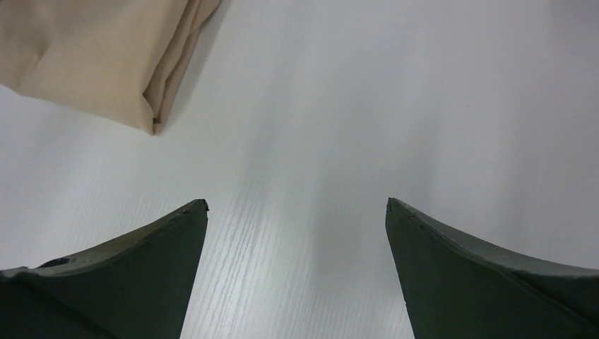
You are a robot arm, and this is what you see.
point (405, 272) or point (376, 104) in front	point (405, 272)
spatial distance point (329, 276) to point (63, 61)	27.7 cm
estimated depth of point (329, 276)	22.9 cm
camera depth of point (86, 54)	24.9 cm
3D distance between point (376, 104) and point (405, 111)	2.4 cm
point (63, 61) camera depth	25.1 cm
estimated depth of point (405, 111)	24.6 cm
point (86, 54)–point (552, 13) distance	37.9 cm
